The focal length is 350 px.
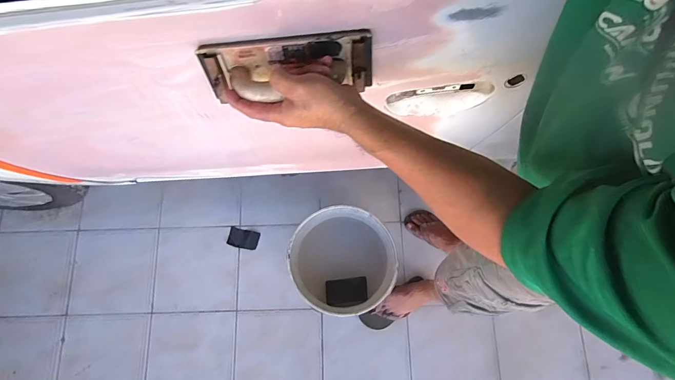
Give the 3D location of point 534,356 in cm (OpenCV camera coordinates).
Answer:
(70.2, 59.4, 125.6)

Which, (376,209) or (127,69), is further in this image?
(376,209)

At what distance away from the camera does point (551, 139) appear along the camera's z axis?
1.166 ft

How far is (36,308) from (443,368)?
1.487 meters

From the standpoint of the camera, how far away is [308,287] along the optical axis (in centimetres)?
105.9

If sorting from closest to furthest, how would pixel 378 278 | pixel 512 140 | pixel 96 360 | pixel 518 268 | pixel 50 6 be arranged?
pixel 518 268 → pixel 50 6 → pixel 512 140 → pixel 378 278 → pixel 96 360

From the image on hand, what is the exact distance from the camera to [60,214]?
1.371 meters

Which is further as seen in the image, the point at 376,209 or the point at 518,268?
the point at 376,209

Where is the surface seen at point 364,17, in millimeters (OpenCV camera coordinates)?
(33, -214, 437)

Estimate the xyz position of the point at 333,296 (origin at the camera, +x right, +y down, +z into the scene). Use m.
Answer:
(-0.013, 0.321, 1.062)

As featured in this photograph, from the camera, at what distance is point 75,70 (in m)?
0.489

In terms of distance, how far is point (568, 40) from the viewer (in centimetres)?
30.7

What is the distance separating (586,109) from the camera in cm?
29.6

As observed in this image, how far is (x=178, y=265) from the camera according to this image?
1310 mm

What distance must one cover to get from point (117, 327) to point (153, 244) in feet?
1.010

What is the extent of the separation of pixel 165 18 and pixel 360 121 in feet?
0.900

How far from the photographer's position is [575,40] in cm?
29.4

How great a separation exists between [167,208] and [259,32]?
107.2 centimetres

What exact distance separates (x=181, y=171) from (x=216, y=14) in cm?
59.2

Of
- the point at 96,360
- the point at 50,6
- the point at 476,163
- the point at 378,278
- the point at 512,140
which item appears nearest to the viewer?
the point at 476,163

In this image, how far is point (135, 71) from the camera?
1.620 feet

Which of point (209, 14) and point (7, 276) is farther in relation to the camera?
point (7, 276)

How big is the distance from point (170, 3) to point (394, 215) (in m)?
1.076
